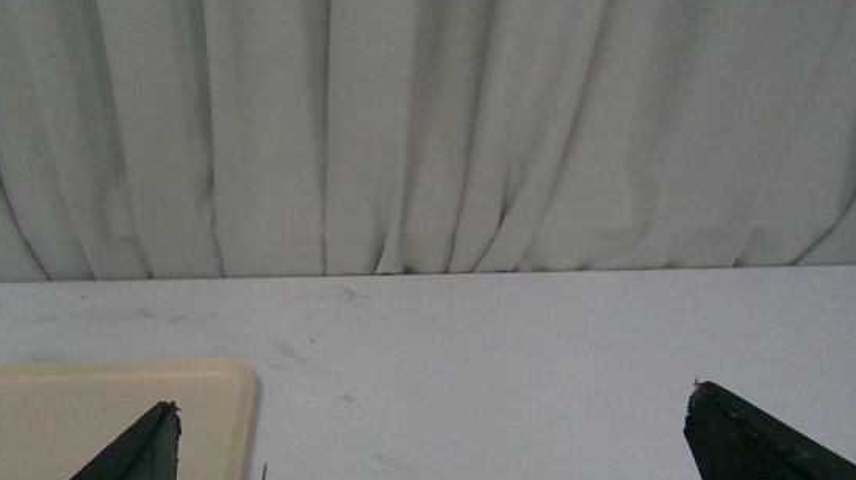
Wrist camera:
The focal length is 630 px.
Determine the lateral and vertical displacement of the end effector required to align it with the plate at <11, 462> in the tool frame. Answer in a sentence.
Aligning the claw with the plate at <11, 462> in the gripper's frame takes 0.247 metres left and 0.261 metres down.
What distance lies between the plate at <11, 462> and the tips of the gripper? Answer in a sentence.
The separation between the fingertips and the plate at <11, 462> measures 0.423 metres.
